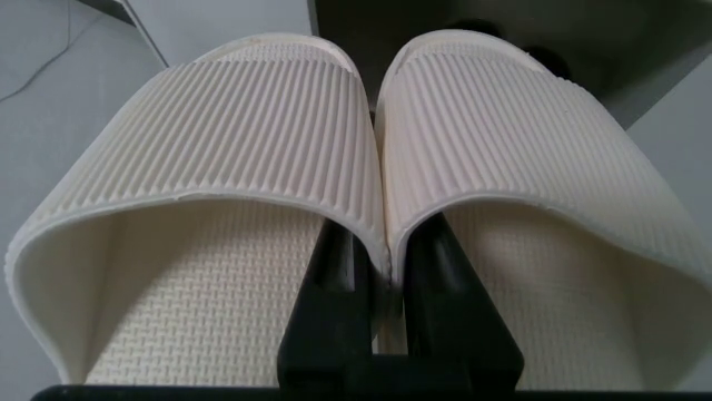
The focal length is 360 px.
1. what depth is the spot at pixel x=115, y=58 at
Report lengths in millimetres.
1106 mm
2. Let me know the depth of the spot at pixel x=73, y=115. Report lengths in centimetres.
102.9 cm
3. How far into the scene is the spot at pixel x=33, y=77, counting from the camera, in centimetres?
109.7 cm
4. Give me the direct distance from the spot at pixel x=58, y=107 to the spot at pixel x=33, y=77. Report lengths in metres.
0.163 m
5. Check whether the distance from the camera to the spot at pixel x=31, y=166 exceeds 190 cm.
Nope
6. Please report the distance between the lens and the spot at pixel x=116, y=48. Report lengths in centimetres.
112.2 cm
